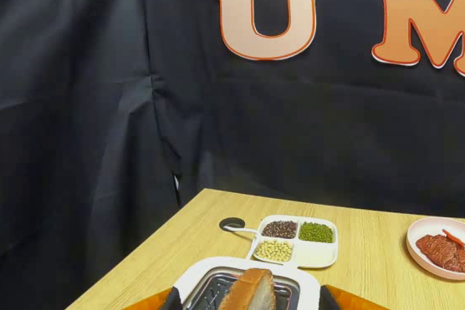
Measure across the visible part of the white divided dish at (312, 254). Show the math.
Real size ≈ 16.0 cm
Edges: (255, 236), (338, 246)
Size in the image = √((338 - 255)² + (246 - 236)²) = 84 px
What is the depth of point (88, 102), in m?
0.634
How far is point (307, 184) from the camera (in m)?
0.836
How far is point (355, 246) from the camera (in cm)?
50.7
